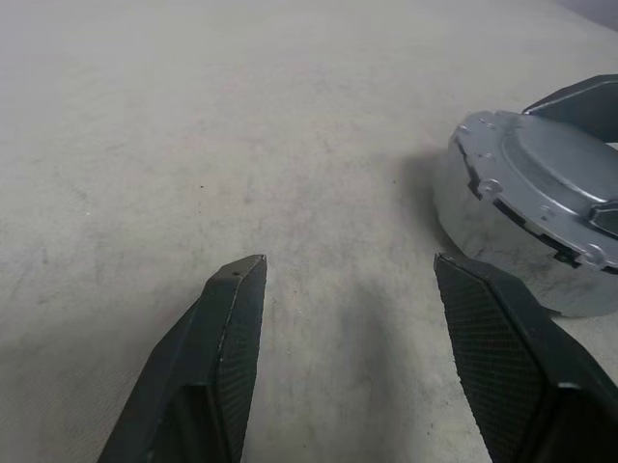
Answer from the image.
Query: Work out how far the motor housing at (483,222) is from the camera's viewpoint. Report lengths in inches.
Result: 4.6
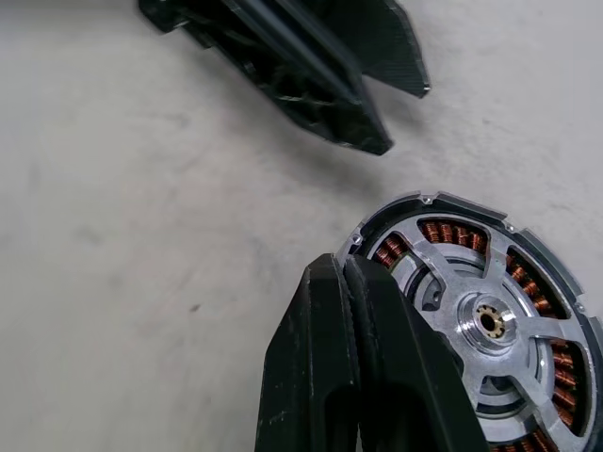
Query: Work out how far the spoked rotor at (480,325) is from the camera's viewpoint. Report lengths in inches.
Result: 4.0
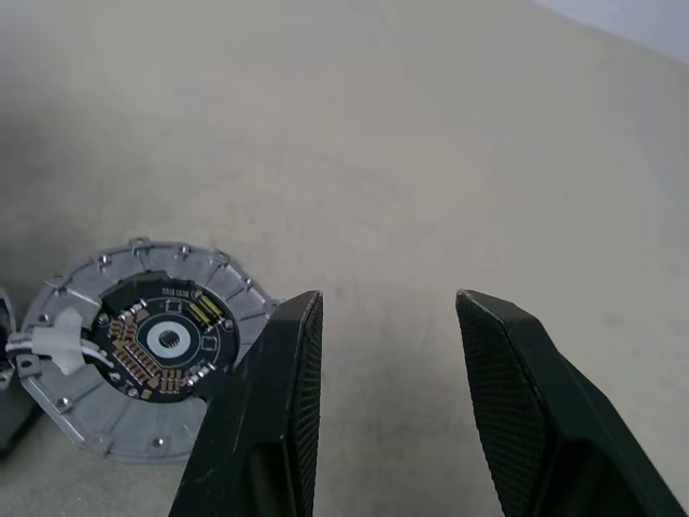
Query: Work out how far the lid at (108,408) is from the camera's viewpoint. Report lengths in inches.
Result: 4.9
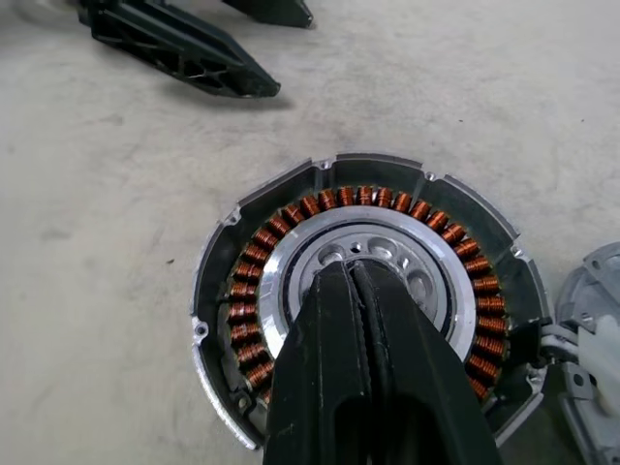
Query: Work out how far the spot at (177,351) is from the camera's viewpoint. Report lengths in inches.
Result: 4.7
